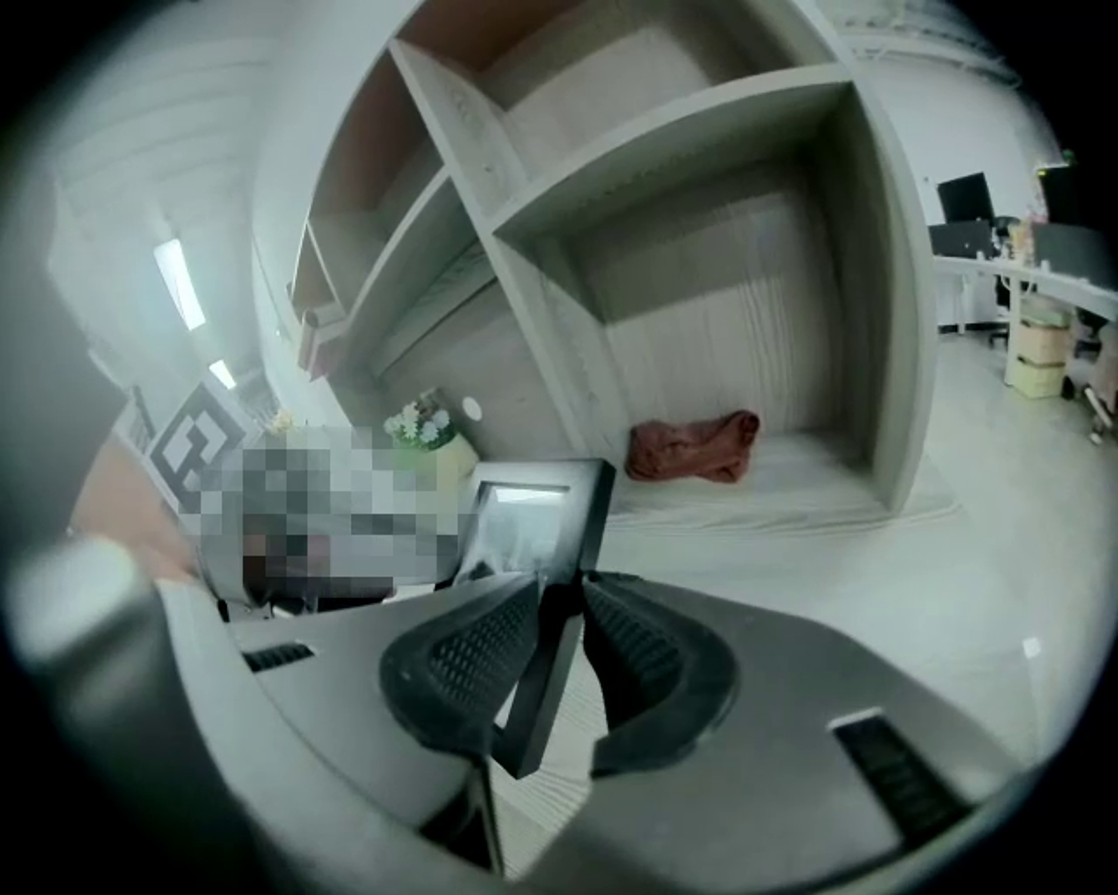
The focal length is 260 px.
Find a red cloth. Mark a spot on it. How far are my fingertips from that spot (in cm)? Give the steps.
Where the fingertips would meet: at (542, 562), depth: about 10.7 cm
Red cloth: at (694, 446), depth: about 25.6 cm
Ahead = object depth - fingertip depth = 25.6 - 10.7 = 14.9 cm
Right of the fingertips: about 14.9 cm
Down from the fingertips: about -4.6 cm
Distance = sqrt(ahead^2 + right^2 + down^2) = sqrt(14.9^2 + 14.9^2 + (-4.6)^2) = 21.6 cm
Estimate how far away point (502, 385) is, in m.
0.428
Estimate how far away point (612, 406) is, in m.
0.285
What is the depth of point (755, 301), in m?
0.201
